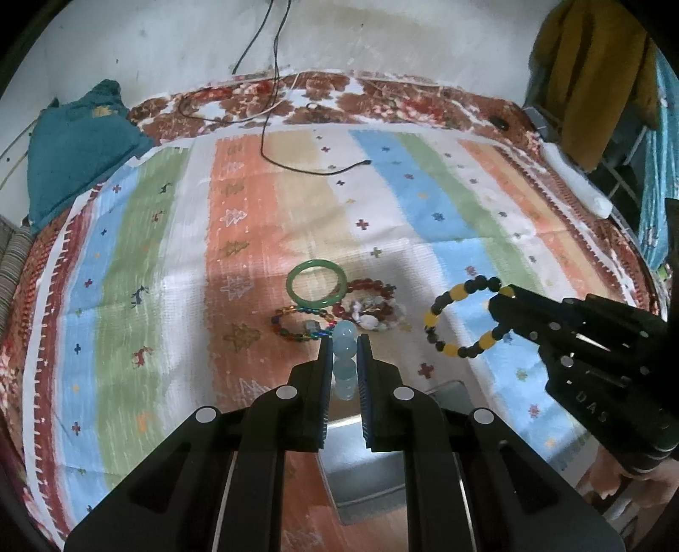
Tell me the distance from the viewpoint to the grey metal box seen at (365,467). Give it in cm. 20.8 cm
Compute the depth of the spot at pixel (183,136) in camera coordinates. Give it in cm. 49.3 cm
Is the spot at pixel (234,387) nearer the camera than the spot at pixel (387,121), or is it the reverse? the spot at pixel (234,387)
